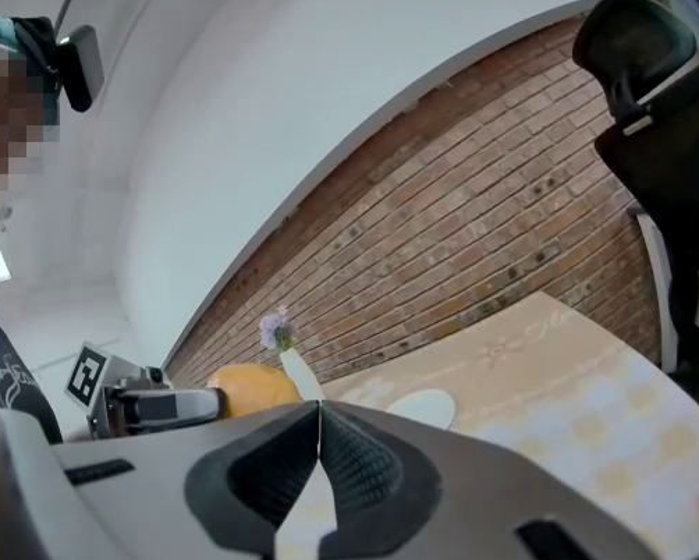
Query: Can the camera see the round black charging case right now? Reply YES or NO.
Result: NO.
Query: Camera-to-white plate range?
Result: 37.0 centimeters.
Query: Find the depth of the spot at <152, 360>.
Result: 184.9 centimeters.
